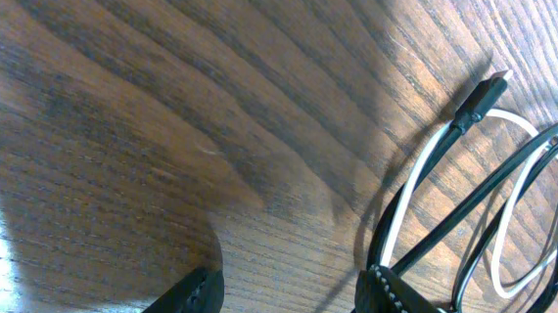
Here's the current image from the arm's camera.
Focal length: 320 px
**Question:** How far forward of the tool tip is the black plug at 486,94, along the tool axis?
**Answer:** 50mm more.

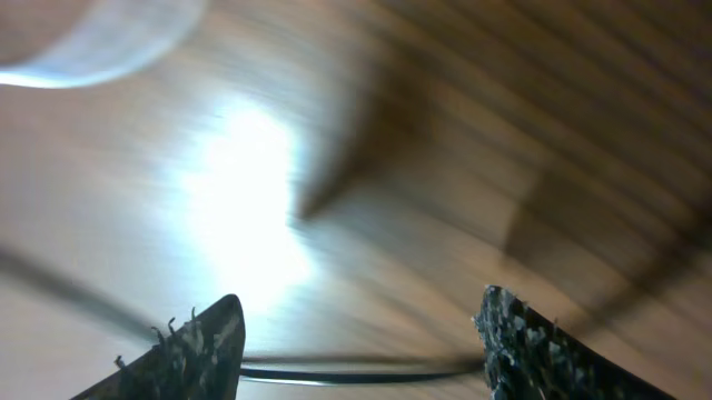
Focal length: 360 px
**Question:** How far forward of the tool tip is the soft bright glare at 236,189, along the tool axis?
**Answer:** 29mm more.

